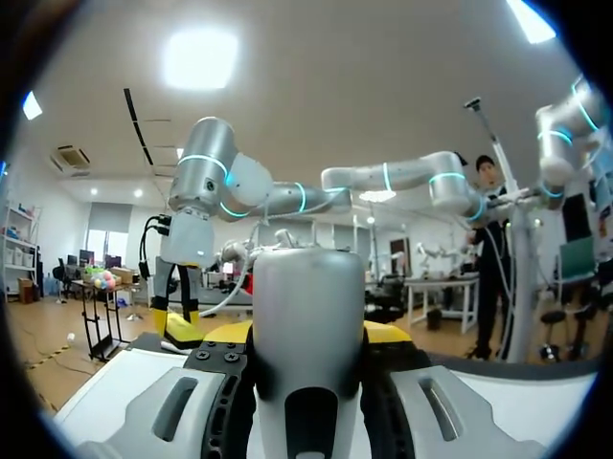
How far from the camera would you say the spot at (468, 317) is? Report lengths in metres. 2.15 m
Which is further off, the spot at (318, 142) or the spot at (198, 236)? the spot at (318, 142)
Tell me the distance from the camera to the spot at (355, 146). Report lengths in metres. 2.62 m
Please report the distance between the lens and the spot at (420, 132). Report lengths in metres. 2.12 m
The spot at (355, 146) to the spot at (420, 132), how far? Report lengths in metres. 0.96 m
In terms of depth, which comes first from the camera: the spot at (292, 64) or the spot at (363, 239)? the spot at (292, 64)
